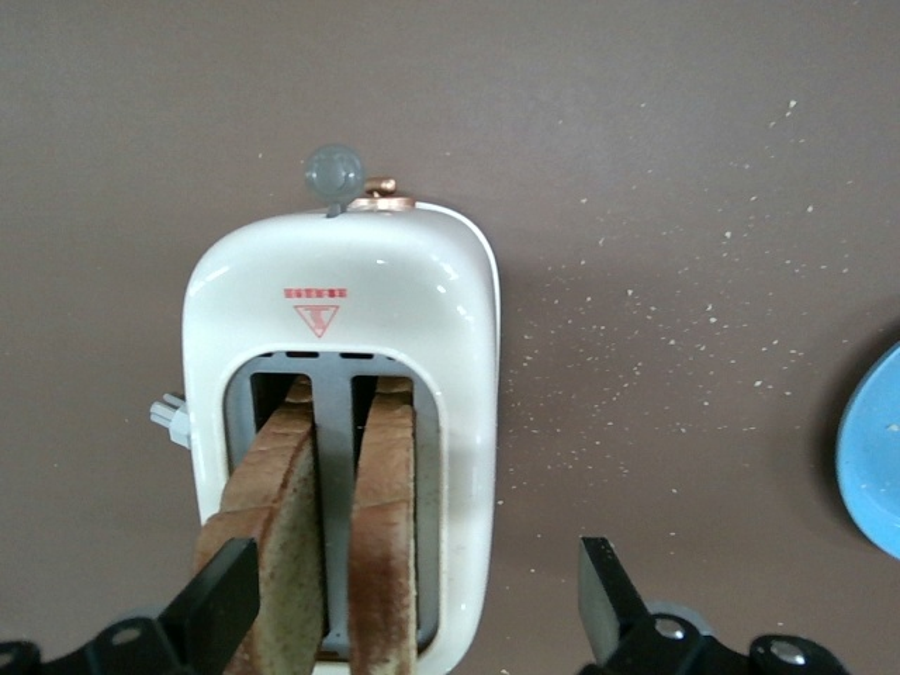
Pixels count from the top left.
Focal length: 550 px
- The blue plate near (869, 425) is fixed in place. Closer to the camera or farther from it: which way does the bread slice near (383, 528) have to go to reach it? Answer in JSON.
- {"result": "farther"}
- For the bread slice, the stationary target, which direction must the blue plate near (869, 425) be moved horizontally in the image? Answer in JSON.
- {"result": "left"}
